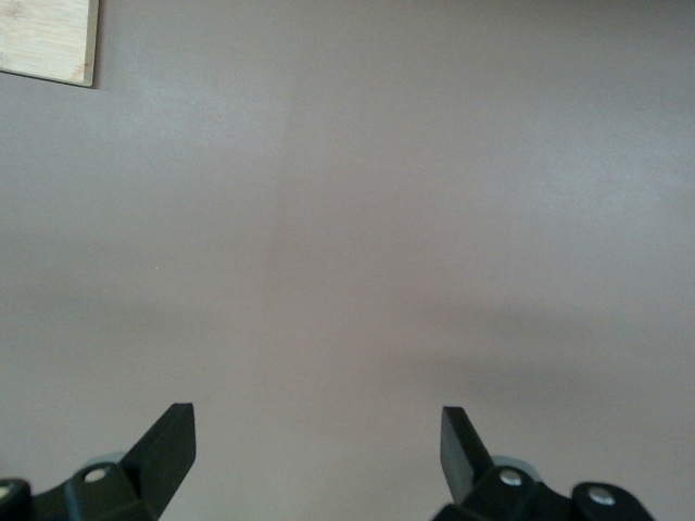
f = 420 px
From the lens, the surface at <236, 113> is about 19 inches away.
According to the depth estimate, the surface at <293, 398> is 22 inches from the camera.
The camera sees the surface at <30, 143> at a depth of 20 inches.
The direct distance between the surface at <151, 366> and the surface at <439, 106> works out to 19 inches.
